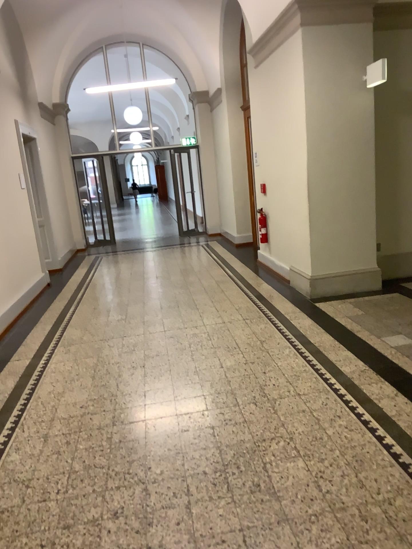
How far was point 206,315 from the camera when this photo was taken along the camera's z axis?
4758mm

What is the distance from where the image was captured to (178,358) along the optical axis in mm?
3762

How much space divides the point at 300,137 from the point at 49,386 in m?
3.45

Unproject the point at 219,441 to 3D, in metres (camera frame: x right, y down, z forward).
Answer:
(0.07, 0.95, 2.55)

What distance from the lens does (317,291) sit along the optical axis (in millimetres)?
4926

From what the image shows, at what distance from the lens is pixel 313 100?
187 inches

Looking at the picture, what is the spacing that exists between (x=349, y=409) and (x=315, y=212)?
8.55 ft

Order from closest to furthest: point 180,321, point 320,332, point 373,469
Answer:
1. point 373,469
2. point 320,332
3. point 180,321

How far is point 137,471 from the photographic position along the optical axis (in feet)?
7.72

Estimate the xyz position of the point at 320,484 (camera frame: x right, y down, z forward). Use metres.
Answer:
(0.53, 1.00, 2.14)

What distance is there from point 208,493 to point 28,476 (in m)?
0.99

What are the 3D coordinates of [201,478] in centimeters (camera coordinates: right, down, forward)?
(-3, 102, 226)

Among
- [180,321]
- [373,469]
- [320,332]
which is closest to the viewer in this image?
[373,469]

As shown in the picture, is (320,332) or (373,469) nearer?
(373,469)

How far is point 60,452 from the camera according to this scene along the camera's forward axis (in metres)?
2.59

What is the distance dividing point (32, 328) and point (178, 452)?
2969 millimetres

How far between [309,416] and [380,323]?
5.74ft

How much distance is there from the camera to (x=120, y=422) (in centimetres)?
285

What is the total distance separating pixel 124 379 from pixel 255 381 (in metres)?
1.00

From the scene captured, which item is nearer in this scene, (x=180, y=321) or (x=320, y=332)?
(x=320, y=332)

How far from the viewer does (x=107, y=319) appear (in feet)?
16.2

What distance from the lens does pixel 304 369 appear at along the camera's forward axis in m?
3.34
